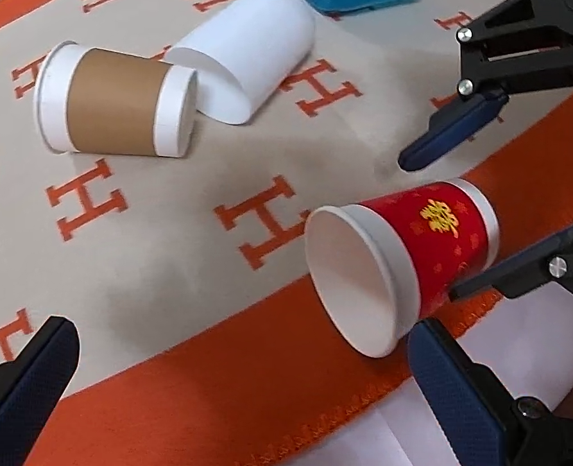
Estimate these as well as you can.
viewer distance to the surface at (39, 301) - 0.19 m
straight-line distance the surface at (283, 210) to the surface at (514, 414) - 0.17 m
closer one (the surface at (283, 210), the surface at (558, 272)) - the surface at (558, 272)
the surface at (450, 246) depth (from camera) - 0.16 m
measured depth of the surface at (192, 441) - 0.17 m
the surface at (450, 246) to the surface at (558, 272) dist - 0.05 m
the surface at (514, 414) vs the surface at (520, 78) nearer camera - the surface at (514, 414)
